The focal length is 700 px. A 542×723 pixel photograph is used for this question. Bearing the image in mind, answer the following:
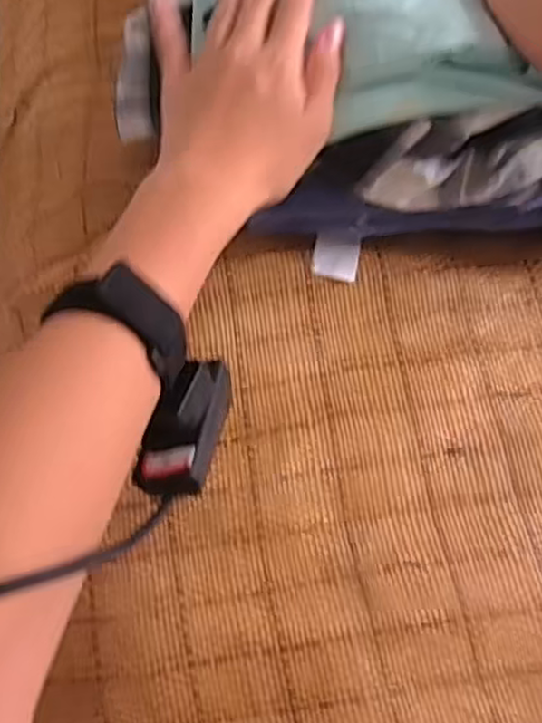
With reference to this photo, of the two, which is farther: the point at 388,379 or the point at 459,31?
the point at 388,379

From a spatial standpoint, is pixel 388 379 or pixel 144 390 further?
pixel 388 379

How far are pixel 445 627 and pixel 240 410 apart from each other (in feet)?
0.562

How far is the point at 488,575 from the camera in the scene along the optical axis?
1.545 ft

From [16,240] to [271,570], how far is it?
313 mm

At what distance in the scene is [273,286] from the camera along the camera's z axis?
494mm

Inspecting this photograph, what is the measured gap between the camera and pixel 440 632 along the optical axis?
458 mm

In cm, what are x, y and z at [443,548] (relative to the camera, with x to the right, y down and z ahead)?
(10.1, 10.8, 47.1)

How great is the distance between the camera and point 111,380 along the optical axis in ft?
0.929

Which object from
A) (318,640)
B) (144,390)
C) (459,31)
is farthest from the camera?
(318,640)

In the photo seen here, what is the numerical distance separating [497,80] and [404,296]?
166 mm

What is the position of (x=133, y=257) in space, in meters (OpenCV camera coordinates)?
(-0.061, -0.048, 0.302)

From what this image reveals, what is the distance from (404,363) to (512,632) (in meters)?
0.166

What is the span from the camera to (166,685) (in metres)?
0.434

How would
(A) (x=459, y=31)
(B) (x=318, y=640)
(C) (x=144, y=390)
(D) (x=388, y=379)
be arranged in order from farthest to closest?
(D) (x=388, y=379)
(B) (x=318, y=640)
(A) (x=459, y=31)
(C) (x=144, y=390)

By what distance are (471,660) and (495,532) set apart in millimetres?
74

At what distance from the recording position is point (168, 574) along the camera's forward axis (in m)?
0.447

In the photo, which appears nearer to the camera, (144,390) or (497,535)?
(144,390)

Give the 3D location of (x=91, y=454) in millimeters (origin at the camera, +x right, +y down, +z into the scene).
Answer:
(-70, 33, 271)

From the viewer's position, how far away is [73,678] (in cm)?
43.3

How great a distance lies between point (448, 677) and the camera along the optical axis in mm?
453

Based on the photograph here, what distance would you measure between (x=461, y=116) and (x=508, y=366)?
0.186 m

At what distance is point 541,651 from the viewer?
46.5 centimetres
